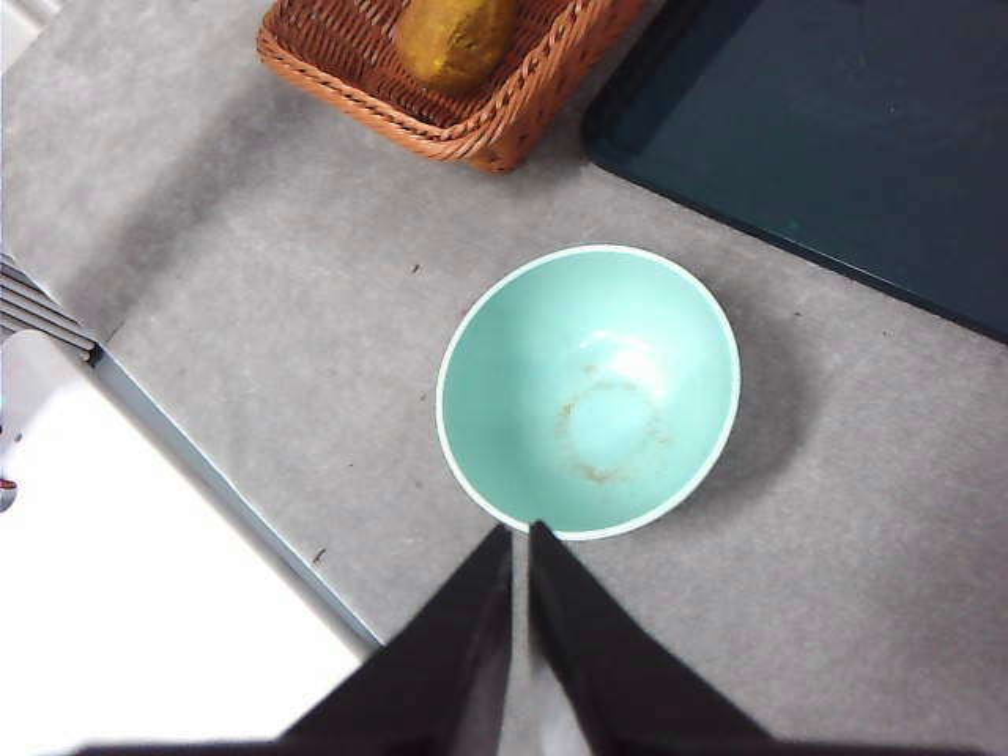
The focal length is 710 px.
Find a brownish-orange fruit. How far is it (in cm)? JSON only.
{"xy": [454, 38], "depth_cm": 37.9}
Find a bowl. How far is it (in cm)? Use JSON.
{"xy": [586, 391], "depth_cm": 32.8}
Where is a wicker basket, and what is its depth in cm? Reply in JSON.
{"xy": [474, 120], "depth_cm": 32.9}
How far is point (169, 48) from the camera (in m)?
0.549
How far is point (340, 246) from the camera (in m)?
0.416
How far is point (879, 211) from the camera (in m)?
0.309
